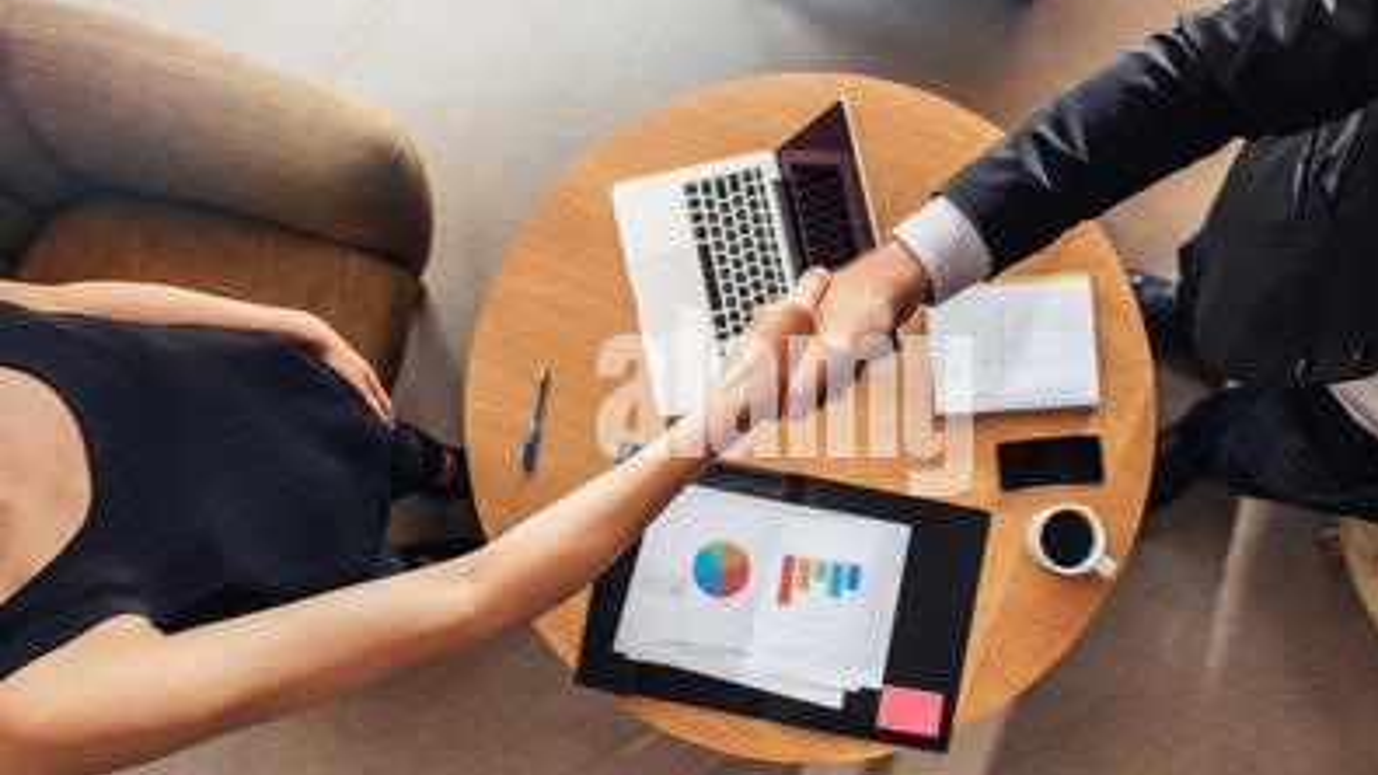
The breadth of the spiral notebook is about 0.2 m.
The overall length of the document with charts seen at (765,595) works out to 0.3 m.
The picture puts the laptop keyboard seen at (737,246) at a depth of 1.4 m.
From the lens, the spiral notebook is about 1.4 m away.
